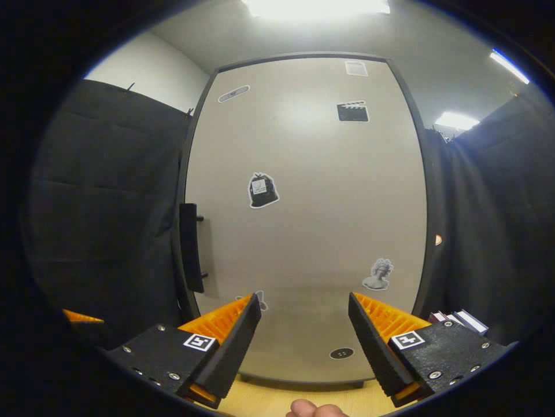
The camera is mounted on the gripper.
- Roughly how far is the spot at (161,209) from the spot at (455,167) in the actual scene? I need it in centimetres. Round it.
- Roughly 165 cm in a straight line.
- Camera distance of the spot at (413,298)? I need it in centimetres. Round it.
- I'd say 18 cm.
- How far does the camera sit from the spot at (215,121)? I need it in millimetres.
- Estimated at 274 mm.
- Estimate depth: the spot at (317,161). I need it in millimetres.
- Approximately 226 mm.
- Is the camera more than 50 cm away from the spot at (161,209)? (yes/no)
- Yes
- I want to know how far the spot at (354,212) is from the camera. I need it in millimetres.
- Roughly 212 mm from the viewpoint.
